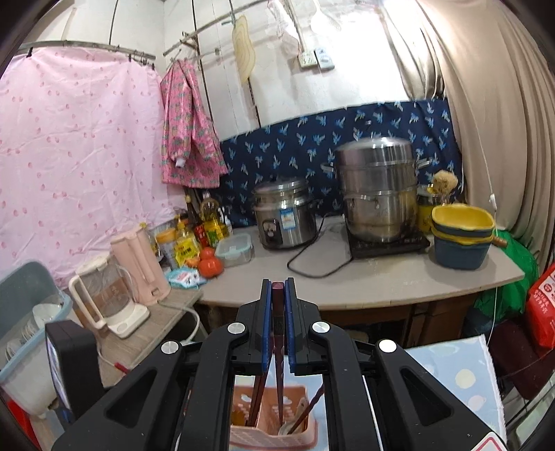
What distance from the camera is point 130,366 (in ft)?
1.12

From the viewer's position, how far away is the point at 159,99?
87.7 centimetres

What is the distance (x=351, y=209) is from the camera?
0.66m

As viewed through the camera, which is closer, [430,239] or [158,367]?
[158,367]

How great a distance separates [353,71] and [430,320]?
1.16 meters

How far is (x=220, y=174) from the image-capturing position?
41.55 inches

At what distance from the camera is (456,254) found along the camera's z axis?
1.465 ft

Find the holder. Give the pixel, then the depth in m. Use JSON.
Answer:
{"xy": [270, 412], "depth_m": 0.234}

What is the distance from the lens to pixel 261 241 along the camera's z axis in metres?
0.89

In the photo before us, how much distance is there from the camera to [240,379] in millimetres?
371

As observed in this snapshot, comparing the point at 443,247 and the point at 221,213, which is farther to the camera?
the point at 221,213

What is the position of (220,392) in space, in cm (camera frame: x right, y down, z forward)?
(-1.7, 4.5, 4.7)

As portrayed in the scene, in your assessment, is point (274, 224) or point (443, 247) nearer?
point (443, 247)

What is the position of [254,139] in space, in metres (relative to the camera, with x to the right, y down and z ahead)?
(-0.122, -0.461, 0.985)

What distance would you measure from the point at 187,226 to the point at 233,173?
15.56 inches

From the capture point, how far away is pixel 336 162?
660 mm

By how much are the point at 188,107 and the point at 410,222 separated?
109.1 cm

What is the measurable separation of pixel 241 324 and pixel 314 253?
0.72 meters
